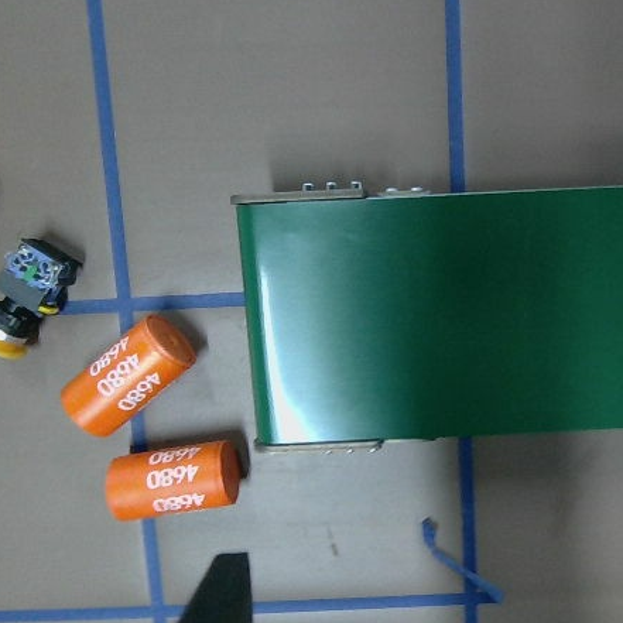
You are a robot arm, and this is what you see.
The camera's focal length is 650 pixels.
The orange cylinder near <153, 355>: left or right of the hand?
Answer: Left!
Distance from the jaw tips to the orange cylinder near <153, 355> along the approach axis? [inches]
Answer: 10.6 in.
